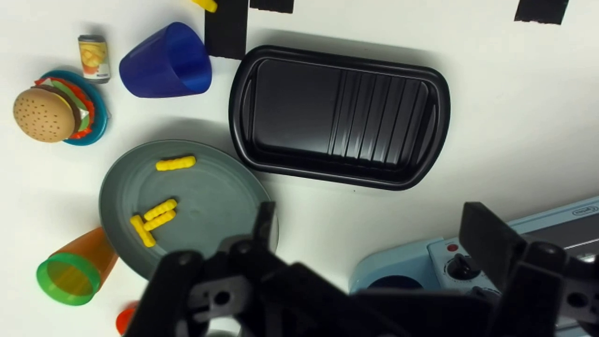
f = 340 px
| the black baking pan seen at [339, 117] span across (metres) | 0.150 |
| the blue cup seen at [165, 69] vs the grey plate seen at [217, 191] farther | grey plate |
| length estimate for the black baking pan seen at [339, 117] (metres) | 0.258 |
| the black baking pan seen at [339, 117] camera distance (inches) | 16.7 |
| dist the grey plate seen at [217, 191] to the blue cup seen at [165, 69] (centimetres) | 18.1 |
